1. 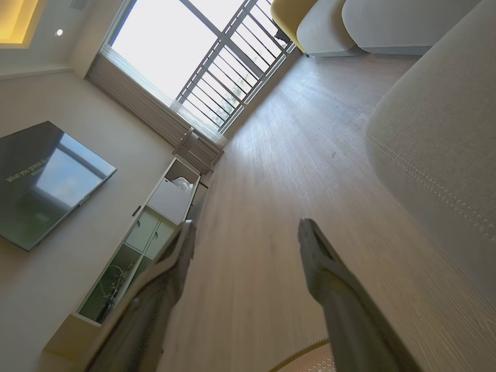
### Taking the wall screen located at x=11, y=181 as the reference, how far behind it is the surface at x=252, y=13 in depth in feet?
Approximately 4.9 feet.

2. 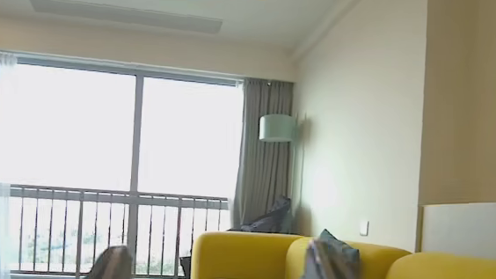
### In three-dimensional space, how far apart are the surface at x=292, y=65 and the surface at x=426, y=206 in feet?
It comes to 6.9 feet.

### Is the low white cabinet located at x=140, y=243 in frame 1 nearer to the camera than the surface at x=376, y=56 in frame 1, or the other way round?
the surface at x=376, y=56 in frame 1

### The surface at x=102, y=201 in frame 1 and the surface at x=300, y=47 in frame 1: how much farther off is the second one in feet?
Around 1.7 feet deeper.

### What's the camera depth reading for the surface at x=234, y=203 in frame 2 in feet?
I'd estimate 11.7 feet.

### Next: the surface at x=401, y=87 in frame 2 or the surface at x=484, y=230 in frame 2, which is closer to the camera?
That's the surface at x=484, y=230 in frame 2.

